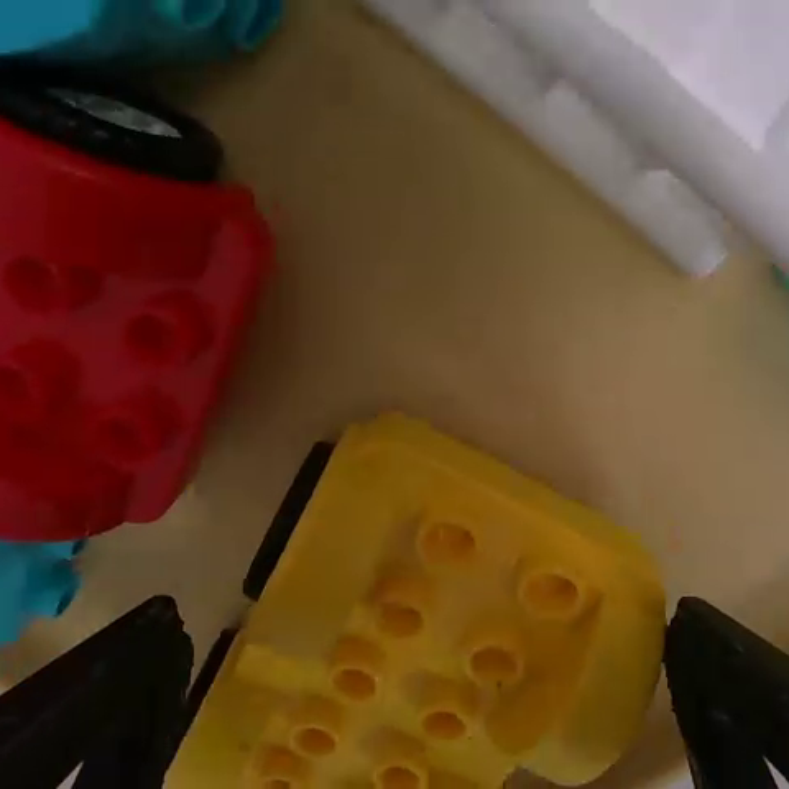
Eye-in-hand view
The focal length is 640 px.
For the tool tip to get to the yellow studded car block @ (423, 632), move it 0.0 cm right, 0.2 cm up and 0.2 cm back.
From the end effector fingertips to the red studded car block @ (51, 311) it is 6.9 cm.
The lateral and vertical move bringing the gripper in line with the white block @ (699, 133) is 2.2 cm right and 6.9 cm up.
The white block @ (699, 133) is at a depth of 5.2 cm.
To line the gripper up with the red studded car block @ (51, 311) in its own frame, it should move 5.0 cm left and 4.5 cm up.
